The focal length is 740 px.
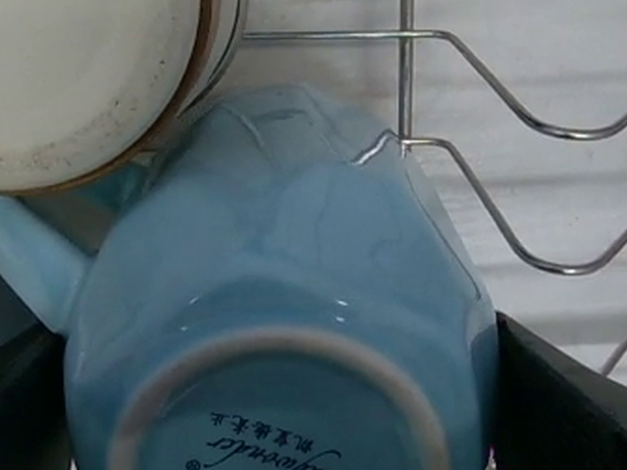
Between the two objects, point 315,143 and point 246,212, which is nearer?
point 246,212

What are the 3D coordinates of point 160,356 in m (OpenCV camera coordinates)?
(-0.020, 0.016, 0.094)

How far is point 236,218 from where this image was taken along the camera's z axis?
0.349 feet

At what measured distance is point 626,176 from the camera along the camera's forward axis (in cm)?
24.1

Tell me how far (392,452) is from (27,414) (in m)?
0.051

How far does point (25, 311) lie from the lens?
15.3 centimetres

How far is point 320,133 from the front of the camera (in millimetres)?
140

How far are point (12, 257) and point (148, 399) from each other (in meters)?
0.048

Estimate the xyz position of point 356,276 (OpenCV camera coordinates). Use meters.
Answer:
(0.006, 0.006, 0.100)

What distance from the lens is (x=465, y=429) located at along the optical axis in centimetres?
10.0

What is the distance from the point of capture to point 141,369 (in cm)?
9.5

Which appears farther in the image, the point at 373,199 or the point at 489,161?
the point at 489,161

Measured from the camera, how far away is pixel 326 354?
0.094m

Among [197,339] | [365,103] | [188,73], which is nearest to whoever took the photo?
[197,339]

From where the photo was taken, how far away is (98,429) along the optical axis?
0.320 feet

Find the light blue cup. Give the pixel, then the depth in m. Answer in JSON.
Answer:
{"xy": [281, 397], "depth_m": 0.096}

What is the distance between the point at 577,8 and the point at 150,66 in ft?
0.522
